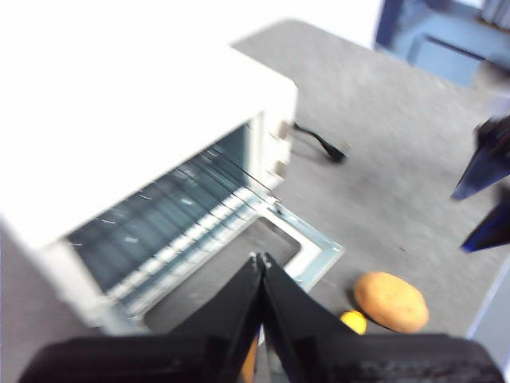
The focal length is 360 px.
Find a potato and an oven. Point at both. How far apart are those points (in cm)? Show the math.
Potato: at (390, 300), depth ~ 45.3 cm
Oven: at (159, 119), depth ~ 43.0 cm
Gap in the image plane ~ 35.8 cm
Depth gap = 45.3 - 43.0 = 2.3 cm
Straight-line distance = sqrt(gap in the image plane**2 + depth gap**2) = sqrt(35.8**2 + 2.3**2) = 35.9 cm
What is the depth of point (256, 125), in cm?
47.9
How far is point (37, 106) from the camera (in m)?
0.438
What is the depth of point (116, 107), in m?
0.443
